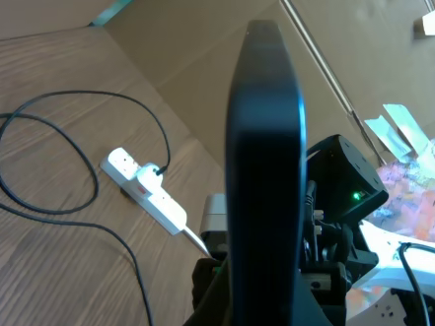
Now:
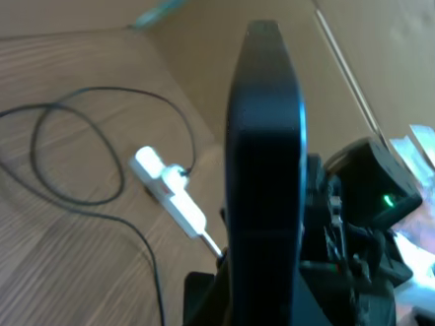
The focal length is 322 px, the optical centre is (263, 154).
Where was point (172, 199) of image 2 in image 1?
[150, 199]
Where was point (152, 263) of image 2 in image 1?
[134, 265]
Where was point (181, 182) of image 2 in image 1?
[157, 181]
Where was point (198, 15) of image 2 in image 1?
[162, 8]
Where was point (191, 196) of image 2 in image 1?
[170, 193]
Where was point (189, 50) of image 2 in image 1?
[156, 45]
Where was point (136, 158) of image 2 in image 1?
[109, 160]
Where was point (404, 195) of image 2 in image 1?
moved
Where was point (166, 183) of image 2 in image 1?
[142, 183]
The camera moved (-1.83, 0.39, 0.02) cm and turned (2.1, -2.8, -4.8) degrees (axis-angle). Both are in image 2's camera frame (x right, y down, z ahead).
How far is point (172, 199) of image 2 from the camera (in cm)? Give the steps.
In image 1: (150, 199)
Lens distortion: small
With the camera's turn undone = (150, 199) rotated by (-2.1, 2.8, 4.8) degrees = (163, 201)
Disparity in x = 163 - 172 = -9 px, too small to triangulate
Depth by eye ≈ 62.4 cm
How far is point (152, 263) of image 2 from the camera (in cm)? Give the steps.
In image 1: (134, 265)
Lens distortion: small
With the camera's turn undone = (134, 265) rotated by (-2.1, 2.8, 4.8) degrees = (141, 266)
Disparity in x = 141 - 152 = -11 px
Pixels from centre = 141 - 263 = -122 px
Depth = (focal length · move right - pixels from centre · move ahead) / disparity = (322 · (-1.83) - (-122) · 0.02) / (-11) = (-589.26 - (-2.44)) / (-11) = -586.82 / (-11) = 53.3 cm
